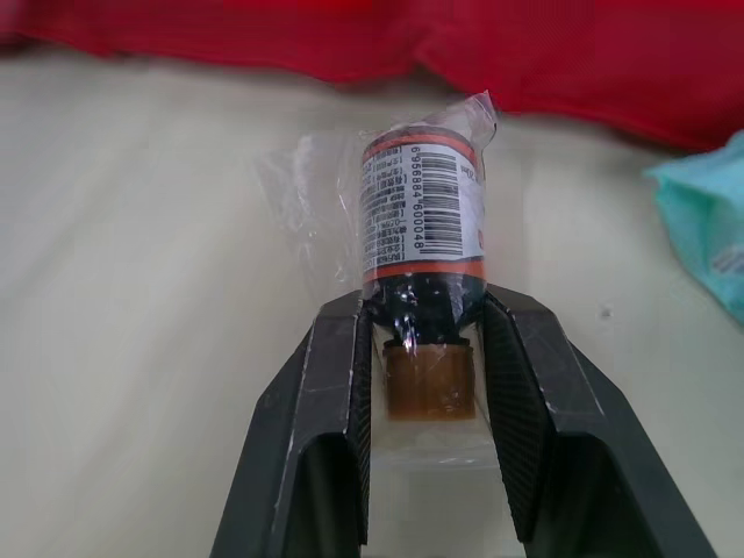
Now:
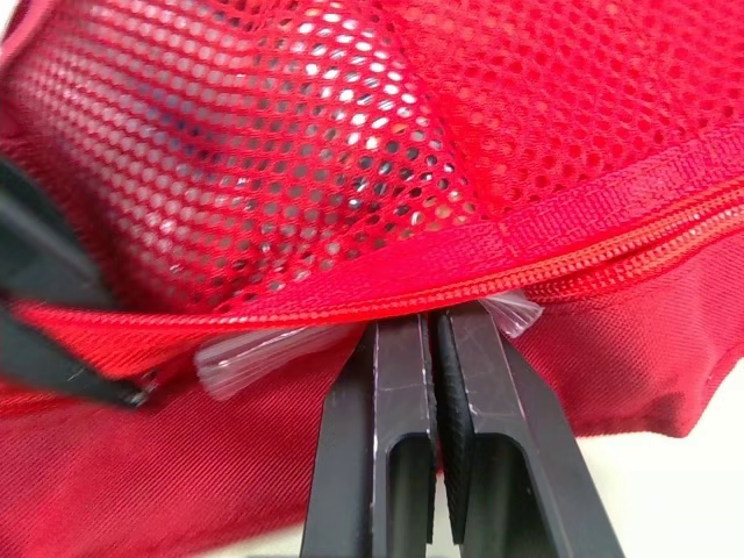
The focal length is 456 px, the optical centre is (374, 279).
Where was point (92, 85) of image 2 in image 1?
out of view
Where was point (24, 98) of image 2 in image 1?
out of view
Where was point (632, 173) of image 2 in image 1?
out of view
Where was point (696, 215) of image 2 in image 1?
out of view
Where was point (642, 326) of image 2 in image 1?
out of view
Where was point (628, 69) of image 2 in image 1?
out of view
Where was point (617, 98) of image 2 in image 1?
out of view
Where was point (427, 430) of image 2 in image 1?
on the gripper
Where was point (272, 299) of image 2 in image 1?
out of view
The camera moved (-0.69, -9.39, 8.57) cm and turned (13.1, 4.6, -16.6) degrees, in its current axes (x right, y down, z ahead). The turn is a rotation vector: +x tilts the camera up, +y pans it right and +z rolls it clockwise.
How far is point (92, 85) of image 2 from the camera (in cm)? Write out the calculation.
Match in image 1: out of view, so can't triangulate
Depth by eye ≈ 10.7 cm
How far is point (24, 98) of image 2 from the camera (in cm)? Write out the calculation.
Match in image 1: out of view, so can't triangulate
Depth by eye ≈ 11.4 cm
